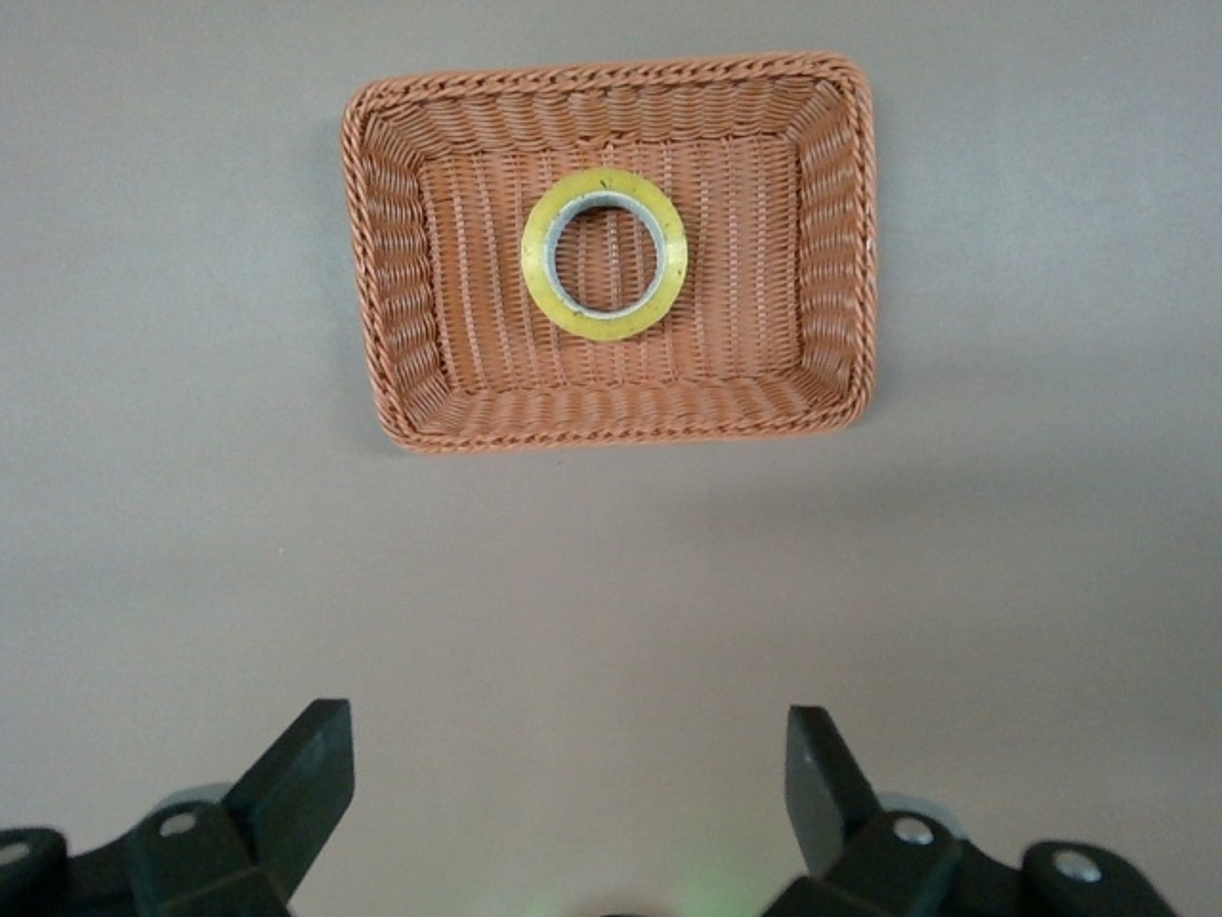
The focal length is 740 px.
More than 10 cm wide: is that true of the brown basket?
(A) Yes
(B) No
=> (A) Yes
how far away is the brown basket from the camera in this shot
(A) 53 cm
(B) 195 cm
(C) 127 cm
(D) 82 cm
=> (A) 53 cm
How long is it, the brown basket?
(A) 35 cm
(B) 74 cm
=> (A) 35 cm
